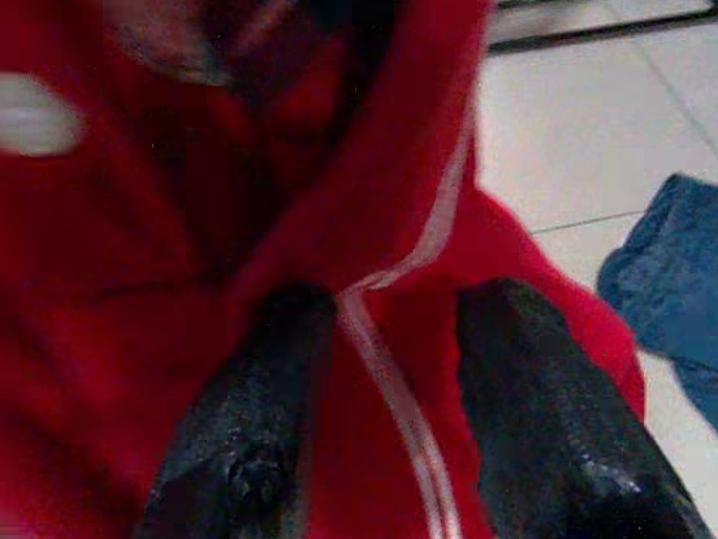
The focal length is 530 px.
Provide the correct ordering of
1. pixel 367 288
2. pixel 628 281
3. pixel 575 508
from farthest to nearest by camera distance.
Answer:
pixel 628 281 → pixel 367 288 → pixel 575 508

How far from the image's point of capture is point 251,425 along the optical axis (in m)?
0.06

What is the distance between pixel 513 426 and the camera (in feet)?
0.23

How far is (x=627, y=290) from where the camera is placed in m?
0.71

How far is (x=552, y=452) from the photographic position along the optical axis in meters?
0.06

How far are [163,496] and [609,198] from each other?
84.9 cm

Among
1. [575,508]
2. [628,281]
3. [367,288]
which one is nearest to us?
[575,508]

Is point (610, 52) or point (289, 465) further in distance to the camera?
point (610, 52)

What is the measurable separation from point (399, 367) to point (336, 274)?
26 millimetres

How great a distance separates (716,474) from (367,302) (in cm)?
67.2

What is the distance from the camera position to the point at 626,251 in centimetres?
74.1

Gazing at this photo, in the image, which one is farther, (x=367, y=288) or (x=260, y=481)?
(x=367, y=288)

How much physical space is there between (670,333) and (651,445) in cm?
71.0

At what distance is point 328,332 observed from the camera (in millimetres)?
88

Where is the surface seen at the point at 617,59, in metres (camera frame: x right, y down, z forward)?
(0.464, -0.378, 0.921)

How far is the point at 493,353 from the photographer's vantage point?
3.14 inches

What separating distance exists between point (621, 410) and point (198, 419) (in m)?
0.05

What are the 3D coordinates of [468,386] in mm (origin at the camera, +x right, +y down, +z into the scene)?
(18, 19, 85)

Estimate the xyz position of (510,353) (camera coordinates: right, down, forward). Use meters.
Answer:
(0.022, 0.012, 0.075)

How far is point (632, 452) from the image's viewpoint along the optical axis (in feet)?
0.20

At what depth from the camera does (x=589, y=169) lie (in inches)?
32.43

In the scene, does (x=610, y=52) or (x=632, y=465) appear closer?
(x=632, y=465)
